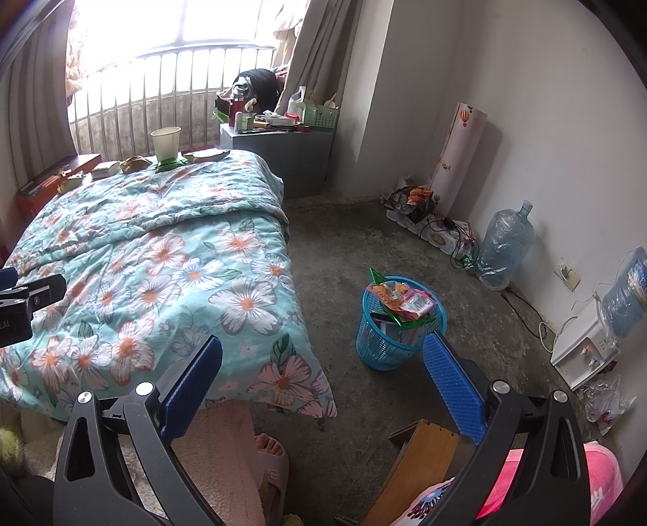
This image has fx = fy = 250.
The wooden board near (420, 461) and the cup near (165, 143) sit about 90.4 cm from each other.
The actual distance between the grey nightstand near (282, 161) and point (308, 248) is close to 50.5 cm.
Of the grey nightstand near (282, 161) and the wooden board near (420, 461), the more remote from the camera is the grey nightstand.
